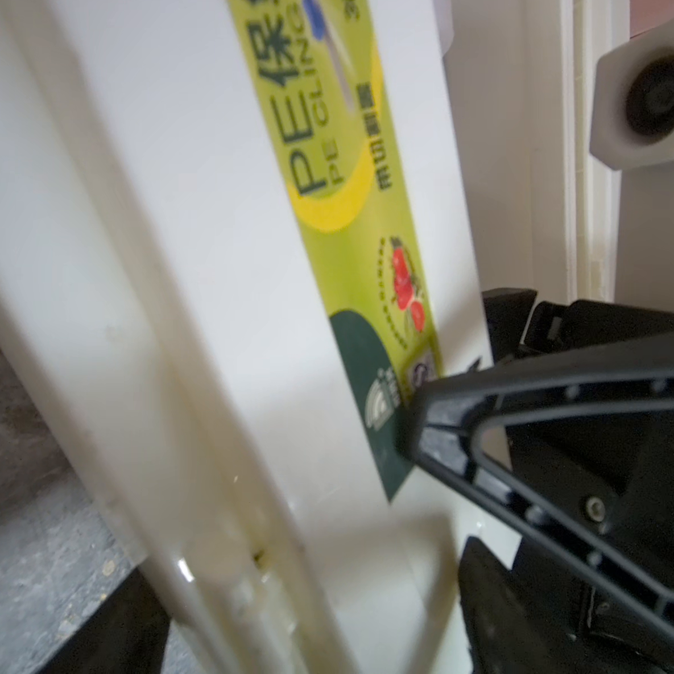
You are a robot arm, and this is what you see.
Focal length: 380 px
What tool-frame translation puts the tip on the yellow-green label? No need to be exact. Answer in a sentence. The move is 0 cm left, 10 cm up and 1 cm forward.
